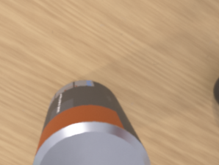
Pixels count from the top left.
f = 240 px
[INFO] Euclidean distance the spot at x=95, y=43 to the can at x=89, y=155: 4.8 in.
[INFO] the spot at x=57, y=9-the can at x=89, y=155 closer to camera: The can at x=89, y=155.
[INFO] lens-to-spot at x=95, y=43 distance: 9.1 in.
